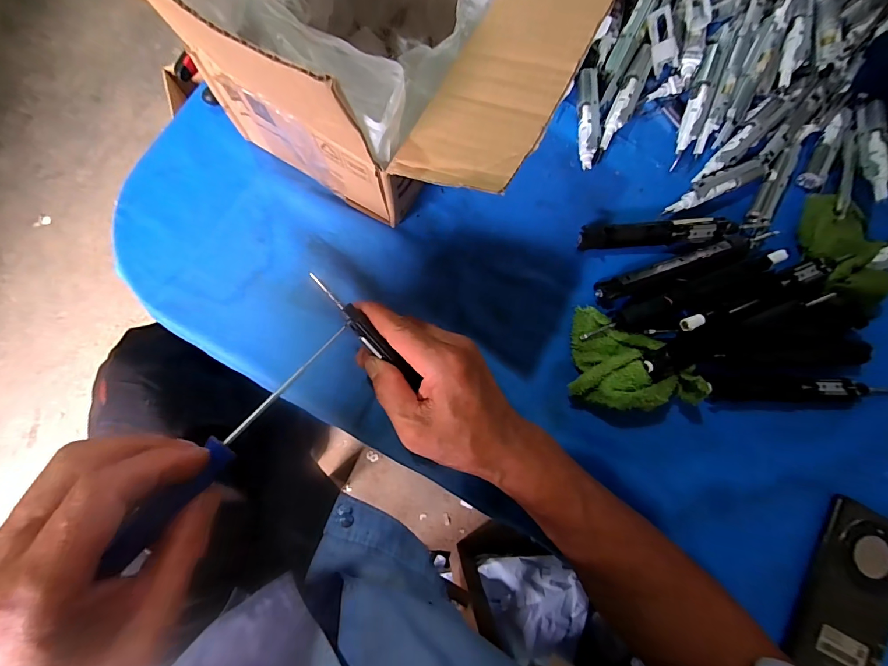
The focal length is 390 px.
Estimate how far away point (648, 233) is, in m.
0.334
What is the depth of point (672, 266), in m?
0.329
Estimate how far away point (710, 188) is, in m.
0.344
